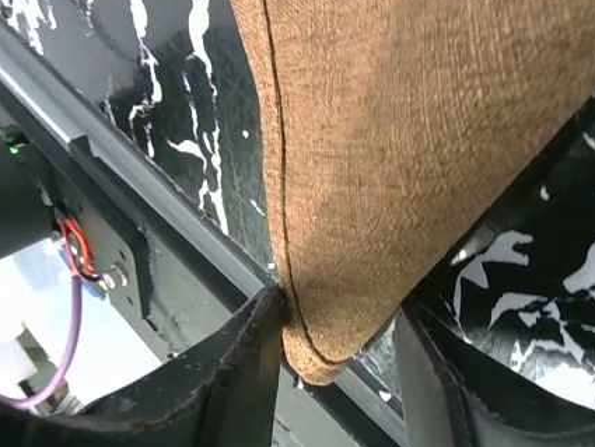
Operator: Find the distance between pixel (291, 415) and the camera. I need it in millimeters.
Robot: That's 239 mm.
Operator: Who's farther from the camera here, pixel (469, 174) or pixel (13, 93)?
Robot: That's pixel (13, 93).
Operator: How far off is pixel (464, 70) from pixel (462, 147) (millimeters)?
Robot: Straight line: 13 mm.
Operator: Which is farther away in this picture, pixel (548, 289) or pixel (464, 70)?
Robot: That's pixel (548, 289).
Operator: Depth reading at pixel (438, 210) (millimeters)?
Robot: It's roughly 102 mm from the lens.
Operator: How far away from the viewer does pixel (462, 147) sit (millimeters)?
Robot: It's about 90 mm away.
